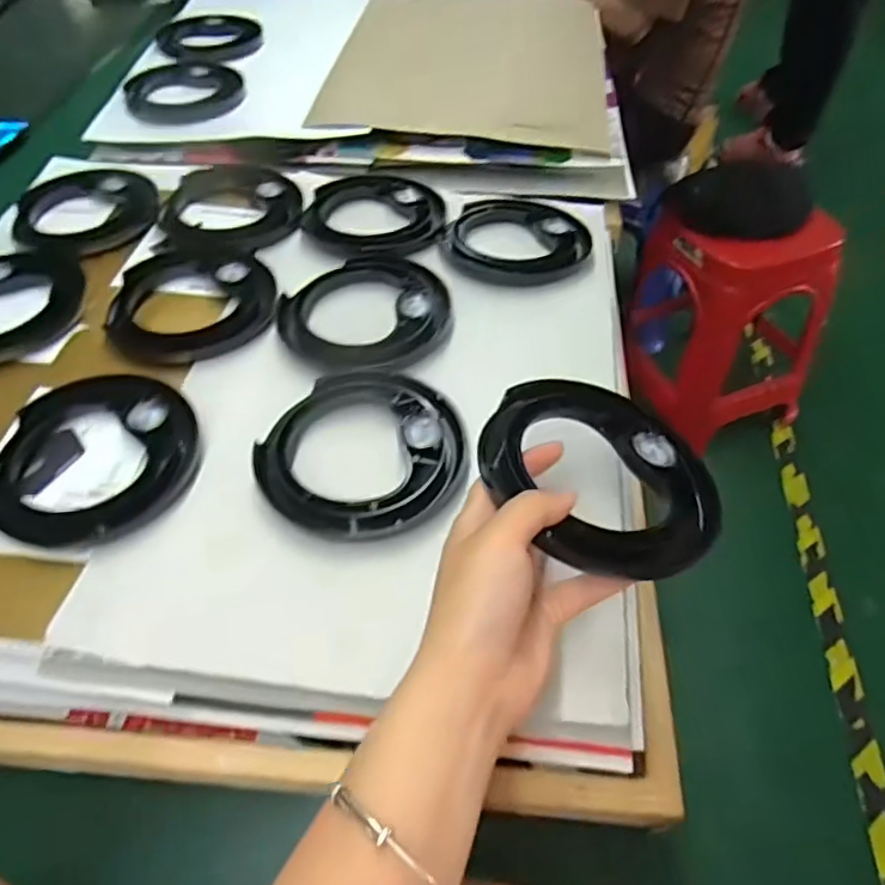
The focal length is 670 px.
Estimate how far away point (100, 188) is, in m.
0.611
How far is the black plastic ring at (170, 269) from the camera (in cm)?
53.9
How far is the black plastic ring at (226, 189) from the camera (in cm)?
62.4
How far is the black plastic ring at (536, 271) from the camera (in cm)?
58.9
